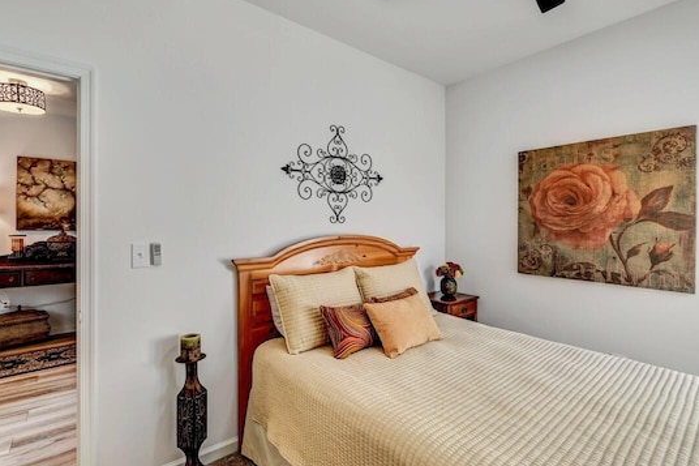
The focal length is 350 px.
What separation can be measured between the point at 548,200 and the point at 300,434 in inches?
96.2

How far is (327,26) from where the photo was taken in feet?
7.84

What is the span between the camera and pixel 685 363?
7.49 ft

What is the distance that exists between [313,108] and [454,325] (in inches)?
72.0

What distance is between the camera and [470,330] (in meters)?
2.38

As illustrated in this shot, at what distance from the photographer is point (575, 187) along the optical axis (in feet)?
8.74

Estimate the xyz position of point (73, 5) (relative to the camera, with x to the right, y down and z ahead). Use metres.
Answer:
(-1.31, -1.08, 1.54)

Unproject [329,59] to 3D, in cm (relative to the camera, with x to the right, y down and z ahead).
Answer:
(-16, -130, 254)

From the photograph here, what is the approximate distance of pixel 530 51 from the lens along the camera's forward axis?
2818mm

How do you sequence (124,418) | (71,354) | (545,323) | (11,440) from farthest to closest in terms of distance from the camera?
1. (71,354)
2. (545,323)
3. (11,440)
4. (124,418)

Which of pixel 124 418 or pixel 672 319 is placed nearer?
pixel 124 418

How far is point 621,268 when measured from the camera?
248cm

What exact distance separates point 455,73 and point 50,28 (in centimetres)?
297

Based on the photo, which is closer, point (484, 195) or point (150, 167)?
point (150, 167)

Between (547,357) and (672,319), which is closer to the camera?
(547,357)

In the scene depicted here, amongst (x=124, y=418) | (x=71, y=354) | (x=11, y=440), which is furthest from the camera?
(x=71, y=354)

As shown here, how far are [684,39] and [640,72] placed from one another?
241 millimetres

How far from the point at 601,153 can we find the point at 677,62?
25.1 inches

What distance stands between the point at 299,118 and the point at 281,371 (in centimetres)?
162

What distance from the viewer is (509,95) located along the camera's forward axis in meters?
3.06

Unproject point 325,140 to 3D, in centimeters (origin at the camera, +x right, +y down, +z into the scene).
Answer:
(-19, -69, 254)

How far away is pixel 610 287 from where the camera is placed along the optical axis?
101 inches

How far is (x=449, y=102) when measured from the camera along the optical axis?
3522mm
